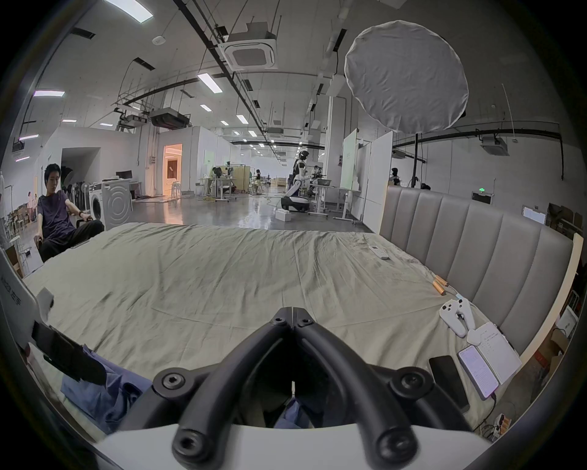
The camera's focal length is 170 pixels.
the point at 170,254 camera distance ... 0.61 m.
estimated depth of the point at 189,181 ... 6.08 m.
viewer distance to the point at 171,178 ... 6.10 m.
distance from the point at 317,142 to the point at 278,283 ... 7.59 m.
